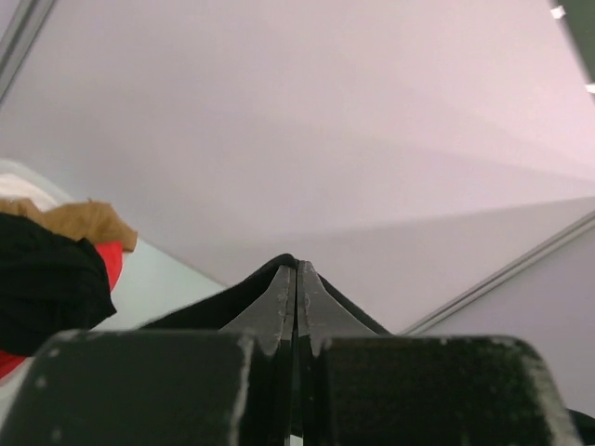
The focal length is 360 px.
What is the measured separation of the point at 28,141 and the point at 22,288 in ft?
1.385

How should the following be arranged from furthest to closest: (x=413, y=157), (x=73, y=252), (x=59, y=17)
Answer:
(x=413, y=157), (x=59, y=17), (x=73, y=252)

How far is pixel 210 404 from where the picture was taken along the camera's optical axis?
0.031 meters

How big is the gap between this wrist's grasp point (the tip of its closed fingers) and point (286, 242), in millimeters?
760

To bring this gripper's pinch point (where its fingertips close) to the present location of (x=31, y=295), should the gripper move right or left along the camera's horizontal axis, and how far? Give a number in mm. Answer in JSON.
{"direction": "left", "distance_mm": 322}

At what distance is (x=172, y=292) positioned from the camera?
83.1 cm

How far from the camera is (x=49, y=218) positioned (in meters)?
0.631

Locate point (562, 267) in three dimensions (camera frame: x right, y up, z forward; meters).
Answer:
(0.716, -0.127, 0.965)

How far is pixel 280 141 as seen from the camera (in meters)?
0.756

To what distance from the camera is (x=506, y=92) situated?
74.2 cm

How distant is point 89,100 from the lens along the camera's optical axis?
2.252ft

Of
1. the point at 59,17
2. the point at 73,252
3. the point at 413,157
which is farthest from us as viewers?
the point at 413,157

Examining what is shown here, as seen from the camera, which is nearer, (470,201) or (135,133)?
(135,133)

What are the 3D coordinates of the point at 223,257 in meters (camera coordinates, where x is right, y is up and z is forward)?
(-0.186, -0.095, 0.926)

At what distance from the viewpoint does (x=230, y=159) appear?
772mm

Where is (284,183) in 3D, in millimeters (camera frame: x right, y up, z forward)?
(-29, 82, 814)

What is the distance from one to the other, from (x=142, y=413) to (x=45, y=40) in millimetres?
795

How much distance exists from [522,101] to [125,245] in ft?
2.785

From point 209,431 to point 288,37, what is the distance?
70.6 centimetres

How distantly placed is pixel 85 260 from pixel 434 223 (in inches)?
29.99

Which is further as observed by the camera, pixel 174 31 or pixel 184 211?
pixel 184 211

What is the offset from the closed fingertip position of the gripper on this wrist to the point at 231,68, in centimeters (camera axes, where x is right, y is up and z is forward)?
(-11.8, 29.6, 52.0)

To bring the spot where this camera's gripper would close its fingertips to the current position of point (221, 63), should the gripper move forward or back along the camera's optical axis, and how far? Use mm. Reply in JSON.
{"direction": "forward", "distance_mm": 515}

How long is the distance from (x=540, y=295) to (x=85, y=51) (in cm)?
118.6

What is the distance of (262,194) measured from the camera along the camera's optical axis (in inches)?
32.51

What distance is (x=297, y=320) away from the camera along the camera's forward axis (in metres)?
0.087

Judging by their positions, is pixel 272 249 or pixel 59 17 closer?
pixel 59 17
